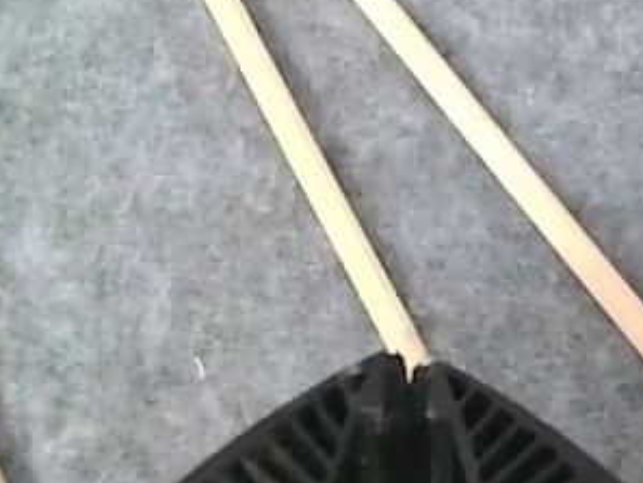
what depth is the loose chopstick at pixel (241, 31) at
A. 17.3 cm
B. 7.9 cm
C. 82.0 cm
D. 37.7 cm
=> A
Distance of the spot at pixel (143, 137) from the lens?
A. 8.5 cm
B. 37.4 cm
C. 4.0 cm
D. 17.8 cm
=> D
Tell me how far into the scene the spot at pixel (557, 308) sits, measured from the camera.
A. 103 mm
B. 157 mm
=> B
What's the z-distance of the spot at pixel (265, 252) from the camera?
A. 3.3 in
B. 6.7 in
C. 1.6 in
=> B
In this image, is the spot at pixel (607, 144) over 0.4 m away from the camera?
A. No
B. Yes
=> A
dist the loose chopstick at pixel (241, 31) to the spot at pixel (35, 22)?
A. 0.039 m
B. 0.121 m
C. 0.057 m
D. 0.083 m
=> A
